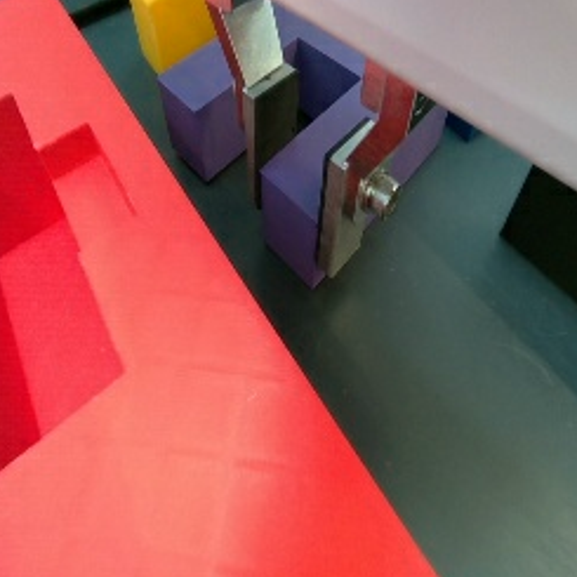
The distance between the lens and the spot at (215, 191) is 18.1 cm.
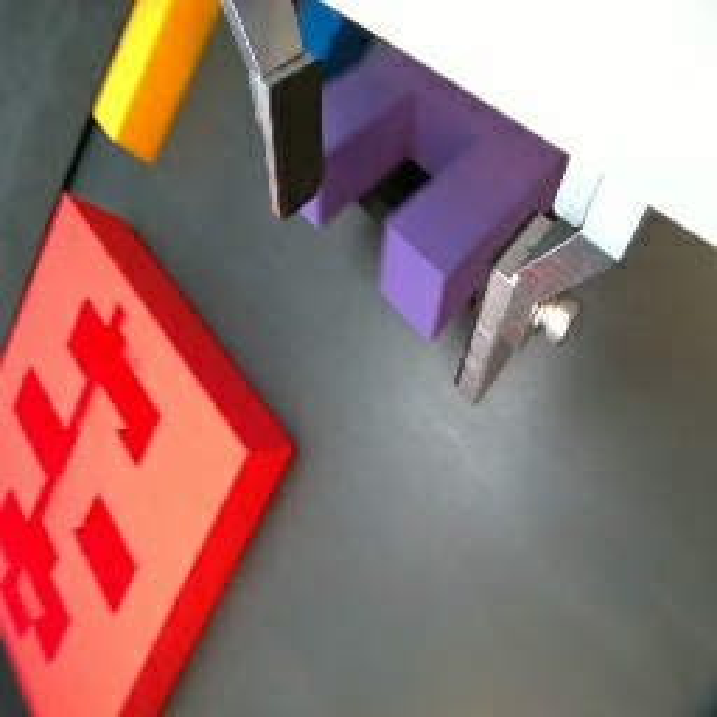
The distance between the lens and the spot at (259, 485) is 27.4 cm.
